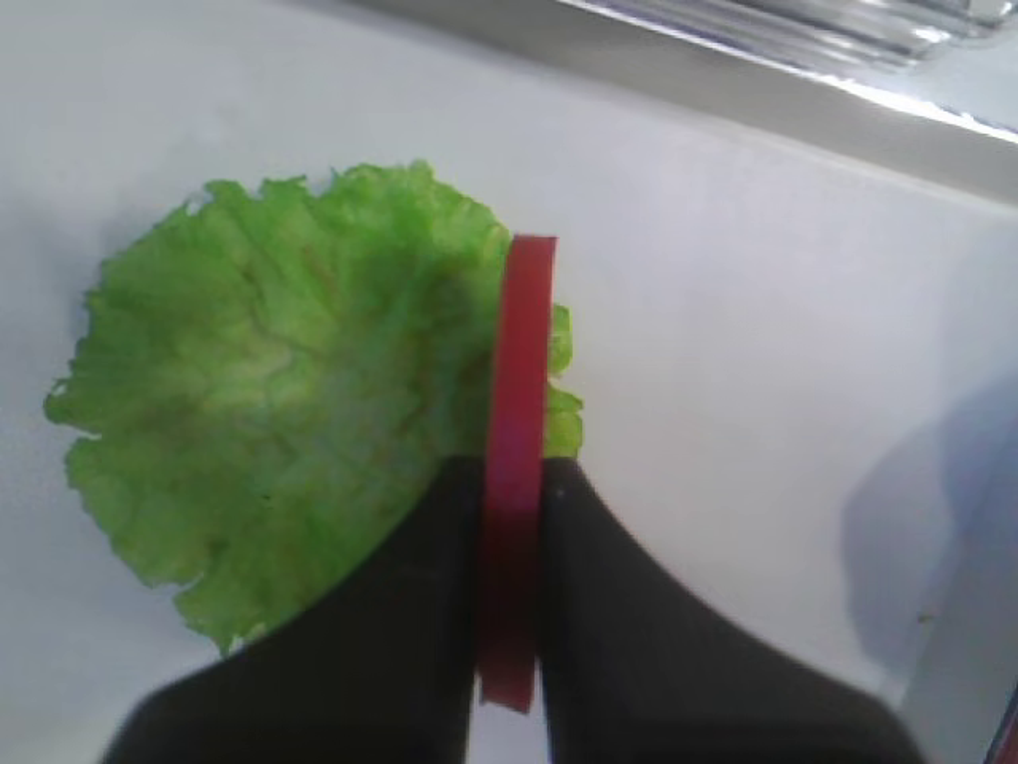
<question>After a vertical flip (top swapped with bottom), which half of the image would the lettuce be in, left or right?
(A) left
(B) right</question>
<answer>(A)</answer>
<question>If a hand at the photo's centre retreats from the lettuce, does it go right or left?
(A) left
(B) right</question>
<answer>(B)</answer>
